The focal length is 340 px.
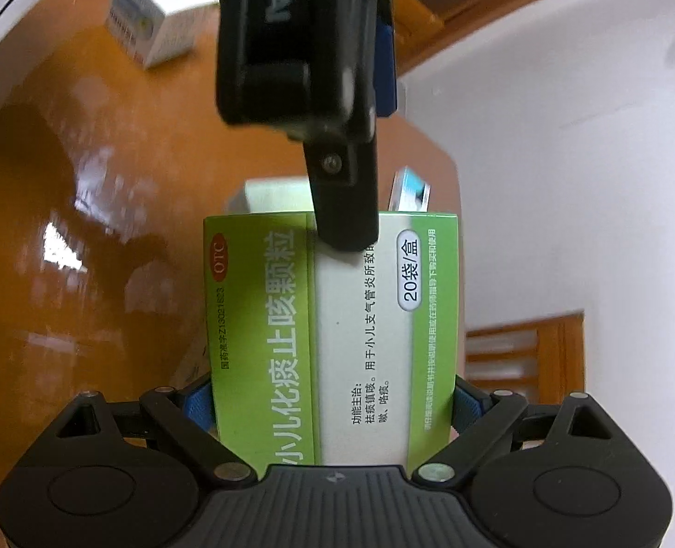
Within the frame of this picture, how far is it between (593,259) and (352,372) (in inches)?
42.94

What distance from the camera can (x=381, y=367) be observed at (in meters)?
0.108

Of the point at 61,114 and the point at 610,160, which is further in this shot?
the point at 610,160

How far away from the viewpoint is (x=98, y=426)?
0.202 ft

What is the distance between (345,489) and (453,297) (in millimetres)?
76

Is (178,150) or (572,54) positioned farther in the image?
(572,54)

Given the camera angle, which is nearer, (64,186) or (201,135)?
(64,186)

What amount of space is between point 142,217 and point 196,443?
0.260m

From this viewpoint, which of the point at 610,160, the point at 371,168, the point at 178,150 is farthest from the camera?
the point at 610,160

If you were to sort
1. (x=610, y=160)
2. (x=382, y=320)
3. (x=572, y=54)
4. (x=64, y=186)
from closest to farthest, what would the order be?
(x=382, y=320), (x=64, y=186), (x=610, y=160), (x=572, y=54)

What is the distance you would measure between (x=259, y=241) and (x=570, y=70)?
1.616 meters

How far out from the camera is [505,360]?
0.966 m

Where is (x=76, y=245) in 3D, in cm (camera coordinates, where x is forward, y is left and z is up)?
(22.2, 21.0, 2.6)

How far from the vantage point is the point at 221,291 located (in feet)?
0.334

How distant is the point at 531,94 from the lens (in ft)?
3.836

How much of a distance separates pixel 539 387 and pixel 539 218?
0.571 metres

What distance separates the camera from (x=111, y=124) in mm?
254

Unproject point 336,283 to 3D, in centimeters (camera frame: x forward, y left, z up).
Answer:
(10.6, 0.0, -0.3)

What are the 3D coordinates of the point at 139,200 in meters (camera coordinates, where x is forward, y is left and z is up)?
(0.265, 0.174, 0.068)

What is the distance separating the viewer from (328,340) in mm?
107

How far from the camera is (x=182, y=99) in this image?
307mm

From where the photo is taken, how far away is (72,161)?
226mm

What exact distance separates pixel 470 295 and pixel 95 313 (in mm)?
1178
